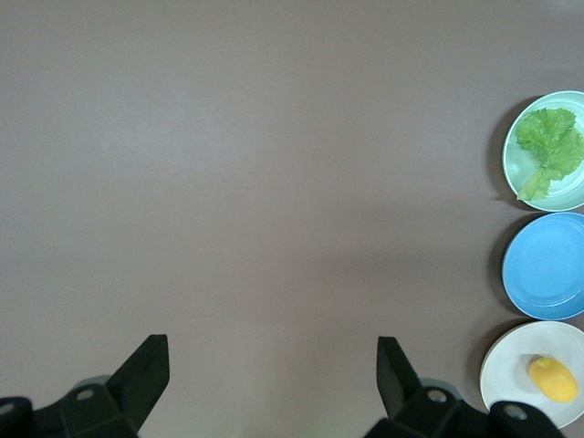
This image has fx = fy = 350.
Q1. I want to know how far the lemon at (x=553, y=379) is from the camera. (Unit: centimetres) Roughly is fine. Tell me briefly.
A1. Roughly 61 centimeters from the viewpoint.

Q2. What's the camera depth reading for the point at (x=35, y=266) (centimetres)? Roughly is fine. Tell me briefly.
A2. Approximately 61 centimeters.

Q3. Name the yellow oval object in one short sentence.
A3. It is a lemon.

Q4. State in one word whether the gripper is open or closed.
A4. Open

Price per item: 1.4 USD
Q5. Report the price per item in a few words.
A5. 1.4 USD per item

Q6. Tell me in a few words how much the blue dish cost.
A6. Can't tell from the photo.

